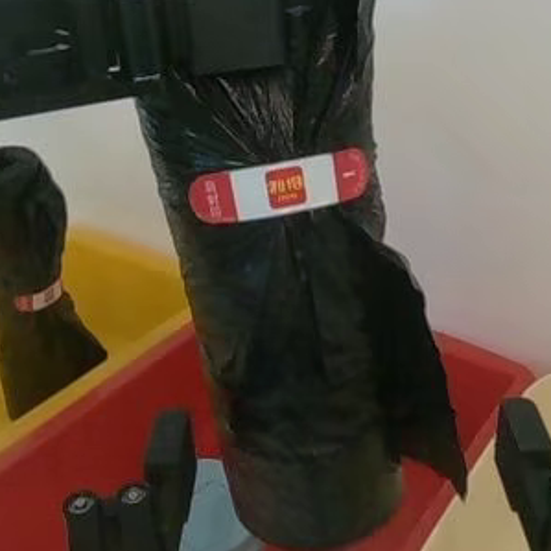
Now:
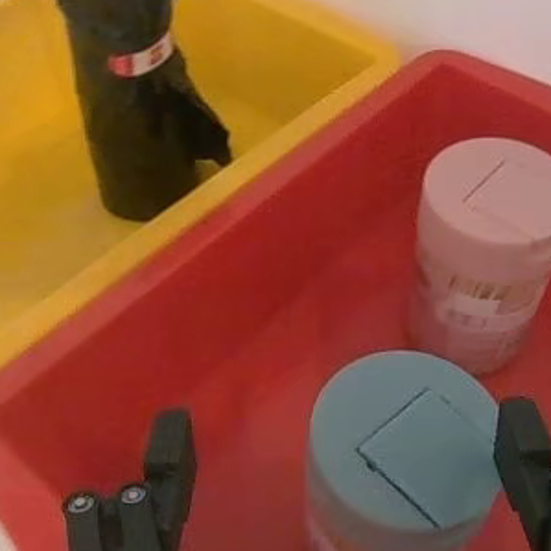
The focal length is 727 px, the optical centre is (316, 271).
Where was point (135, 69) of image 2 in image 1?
[34, 305]
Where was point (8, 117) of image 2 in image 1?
out of view
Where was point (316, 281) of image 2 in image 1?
hidden
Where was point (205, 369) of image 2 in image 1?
hidden
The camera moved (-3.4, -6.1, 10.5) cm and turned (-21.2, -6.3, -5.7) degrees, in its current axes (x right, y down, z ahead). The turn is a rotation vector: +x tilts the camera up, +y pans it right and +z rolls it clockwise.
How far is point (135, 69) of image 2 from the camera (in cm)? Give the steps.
In image 1: (34, 305)
Lens distortion: small
Corrected for the turn = (34, 305) rotated by (21.2, 6.3, 5.7) degrees = (121, 6)
Disparity in y = 6 - 69 = -63 px
Pixels from centre = 6 - 271 = -265 px
Depth = (focal length * move down - pixels from centre * move ahead) / disparity = (727 * (-6.1) - (-265) * 10.5) / (-63) = (-4434.7 - (-2782.5)) / (-63) = -1652.2 / (-63) = 26.2 cm
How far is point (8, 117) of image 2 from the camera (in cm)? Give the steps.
In image 1: out of view, so can't triangulate
Depth ~ 34.7 cm
